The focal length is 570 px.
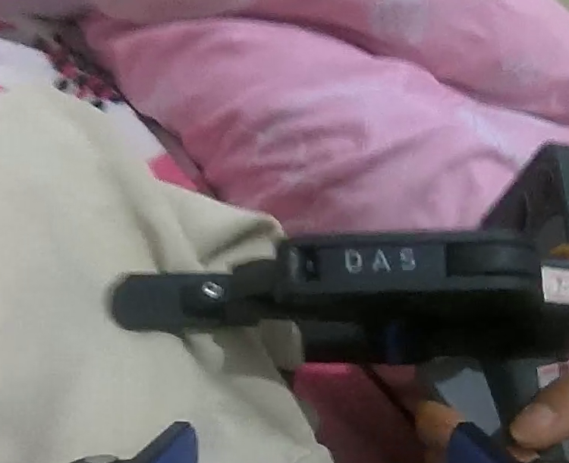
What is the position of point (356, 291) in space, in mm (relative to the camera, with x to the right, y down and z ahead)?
(21, 17, 161)

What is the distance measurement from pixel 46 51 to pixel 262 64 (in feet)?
0.572

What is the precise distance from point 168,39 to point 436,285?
0.262m

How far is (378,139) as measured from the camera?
299 millimetres

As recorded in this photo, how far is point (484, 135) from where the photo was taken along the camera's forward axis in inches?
11.98

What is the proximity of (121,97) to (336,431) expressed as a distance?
0.879 feet

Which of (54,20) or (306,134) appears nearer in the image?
(306,134)

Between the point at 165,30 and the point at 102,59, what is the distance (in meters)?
0.062

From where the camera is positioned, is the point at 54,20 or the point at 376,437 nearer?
the point at 376,437

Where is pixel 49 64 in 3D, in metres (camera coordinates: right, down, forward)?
(-0.171, -0.124, 0.375)

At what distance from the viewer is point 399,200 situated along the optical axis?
11.49 inches

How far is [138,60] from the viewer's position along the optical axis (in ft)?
1.188

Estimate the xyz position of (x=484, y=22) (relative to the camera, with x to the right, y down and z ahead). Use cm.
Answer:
(12.8, -14.1, 33.9)

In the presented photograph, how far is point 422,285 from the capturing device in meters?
0.160

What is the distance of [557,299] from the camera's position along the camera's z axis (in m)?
0.165

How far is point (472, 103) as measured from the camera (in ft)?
1.095

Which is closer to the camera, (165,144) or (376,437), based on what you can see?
(376,437)

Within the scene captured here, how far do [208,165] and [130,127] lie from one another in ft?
0.218

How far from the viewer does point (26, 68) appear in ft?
1.185

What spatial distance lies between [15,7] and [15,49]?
0.032 metres

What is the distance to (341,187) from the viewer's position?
11.89 inches
